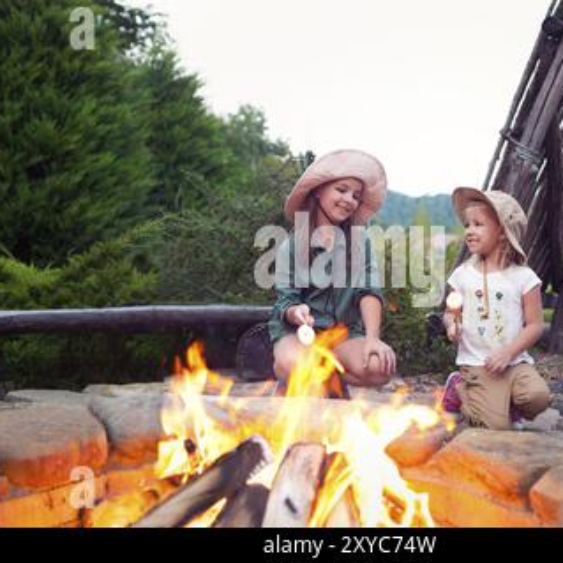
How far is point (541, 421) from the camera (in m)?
3.52
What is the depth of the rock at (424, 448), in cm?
242.6
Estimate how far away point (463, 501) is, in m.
2.30
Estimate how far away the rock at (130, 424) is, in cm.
255.9
